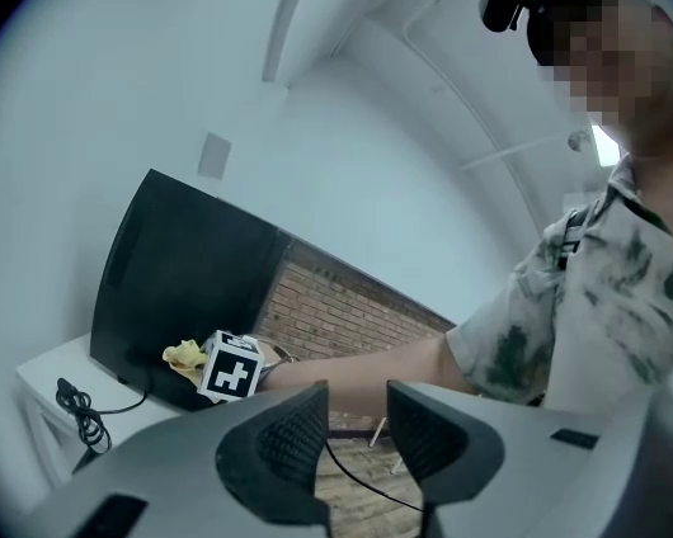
please estimate depth for pixel (330, 235)
[meters] Reply in plain English.
Answer:
Maybe 1.25 metres.
For this image, determine the depth of the fridge at (184, 289). [meters] Reply in plain English.
Answer:
I'd estimate 0.35 metres.
Find the real distance, not the image one, between the fridge at (184, 289) and pixel (330, 235). [meters] Reply in plain English.
Answer:
Straight line: 0.98 metres.
For this photo, is pixel (307, 156) or pixel (340, 306) closer to the camera? Reply in plain English.
Answer:
Pixel (307, 156) is closer.
Pixel (522, 198) and pixel (340, 178): which is further from the camera? Reply in plain English.
Answer:
That's pixel (522, 198).
